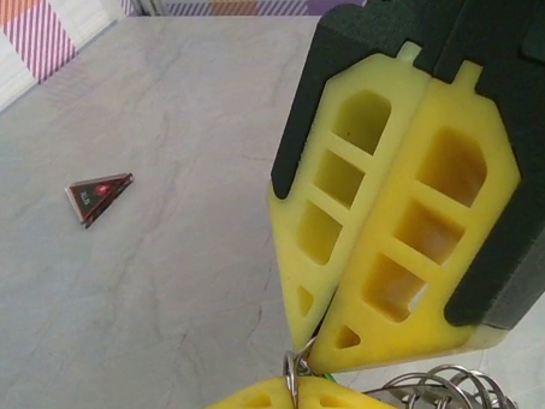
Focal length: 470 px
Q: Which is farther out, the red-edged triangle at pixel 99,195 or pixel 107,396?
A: The red-edged triangle at pixel 99,195
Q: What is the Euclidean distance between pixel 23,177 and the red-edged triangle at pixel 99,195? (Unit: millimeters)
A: 124 millimeters
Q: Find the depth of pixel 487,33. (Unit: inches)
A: 2.6 inches
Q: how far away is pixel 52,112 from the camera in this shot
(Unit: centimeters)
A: 60.6 centimeters
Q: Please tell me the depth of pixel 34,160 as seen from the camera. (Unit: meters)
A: 0.533 meters
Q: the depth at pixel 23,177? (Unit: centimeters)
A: 51.3 centimeters
